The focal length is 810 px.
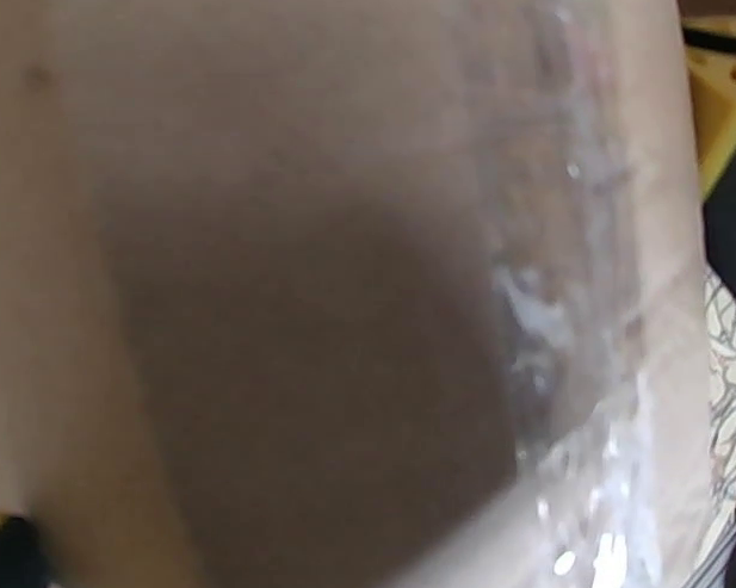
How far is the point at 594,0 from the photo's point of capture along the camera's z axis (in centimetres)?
10.7

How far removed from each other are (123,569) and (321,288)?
0.040 meters

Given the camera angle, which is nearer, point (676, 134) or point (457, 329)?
point (457, 329)

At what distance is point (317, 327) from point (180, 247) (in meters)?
0.017

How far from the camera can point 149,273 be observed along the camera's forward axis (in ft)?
0.211

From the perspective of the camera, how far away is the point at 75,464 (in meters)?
0.079

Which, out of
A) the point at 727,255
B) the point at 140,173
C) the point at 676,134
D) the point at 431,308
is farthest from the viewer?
the point at 727,255

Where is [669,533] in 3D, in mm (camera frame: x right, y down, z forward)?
(61, 51, 150)

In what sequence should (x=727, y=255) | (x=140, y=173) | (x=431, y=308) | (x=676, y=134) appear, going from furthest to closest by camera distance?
(x=727, y=255) → (x=676, y=134) → (x=431, y=308) → (x=140, y=173)

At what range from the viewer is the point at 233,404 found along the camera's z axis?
0.233ft

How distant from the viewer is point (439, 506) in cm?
9.2

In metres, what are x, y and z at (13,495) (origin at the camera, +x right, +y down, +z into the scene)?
(-0.049, 0.029, 0.100)

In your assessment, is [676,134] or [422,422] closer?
[422,422]

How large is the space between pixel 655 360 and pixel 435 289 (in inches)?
2.45

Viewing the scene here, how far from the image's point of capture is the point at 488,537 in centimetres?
10.0

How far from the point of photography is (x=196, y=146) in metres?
0.065

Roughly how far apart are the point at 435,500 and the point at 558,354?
0.028 m

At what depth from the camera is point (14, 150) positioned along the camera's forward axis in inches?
2.57

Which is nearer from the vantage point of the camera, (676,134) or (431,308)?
(431,308)

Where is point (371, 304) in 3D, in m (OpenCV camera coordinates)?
(0.000, 0.001, 0.080)

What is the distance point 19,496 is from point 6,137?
56mm

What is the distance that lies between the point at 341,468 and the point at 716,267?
4.70 inches

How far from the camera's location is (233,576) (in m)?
0.073
